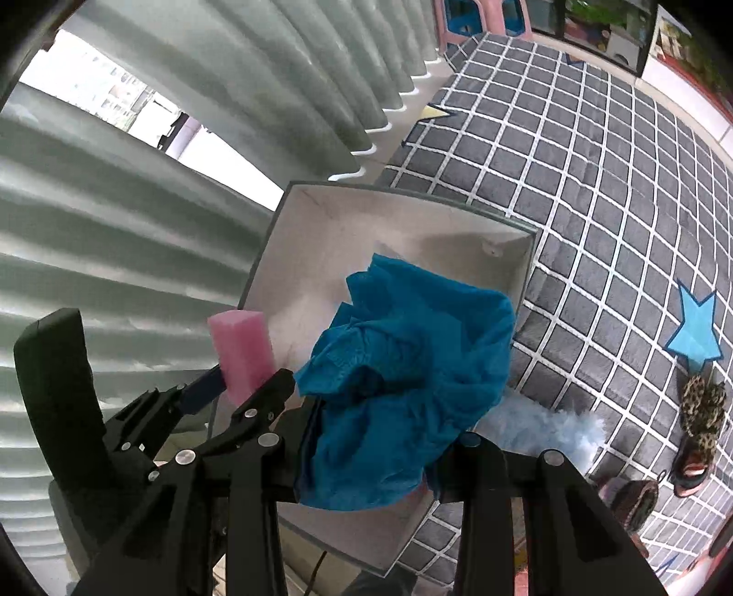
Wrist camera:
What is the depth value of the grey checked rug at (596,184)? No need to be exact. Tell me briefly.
21 cm or so.

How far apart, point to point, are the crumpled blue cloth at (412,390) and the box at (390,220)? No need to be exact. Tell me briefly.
Roughly 19 cm.

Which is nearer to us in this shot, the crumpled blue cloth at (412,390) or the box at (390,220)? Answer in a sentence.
The crumpled blue cloth is closer to the camera.

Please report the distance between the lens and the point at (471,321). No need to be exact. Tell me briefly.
Close to 9 cm.

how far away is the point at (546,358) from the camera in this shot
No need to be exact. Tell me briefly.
Depth: 22 cm.

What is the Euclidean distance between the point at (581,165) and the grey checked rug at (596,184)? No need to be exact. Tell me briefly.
About 3 cm.

